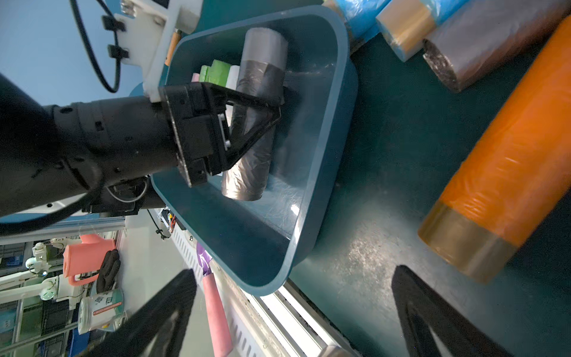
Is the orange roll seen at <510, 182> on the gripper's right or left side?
right
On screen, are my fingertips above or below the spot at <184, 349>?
above
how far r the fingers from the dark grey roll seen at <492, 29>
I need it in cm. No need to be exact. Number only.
18
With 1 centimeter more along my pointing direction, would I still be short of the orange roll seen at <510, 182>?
yes
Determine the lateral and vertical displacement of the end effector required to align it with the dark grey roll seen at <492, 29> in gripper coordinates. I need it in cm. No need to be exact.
right 12, up 11
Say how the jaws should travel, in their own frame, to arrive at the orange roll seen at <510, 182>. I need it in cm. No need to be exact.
right 12, up 3, forward 4
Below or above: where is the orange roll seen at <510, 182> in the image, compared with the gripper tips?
above
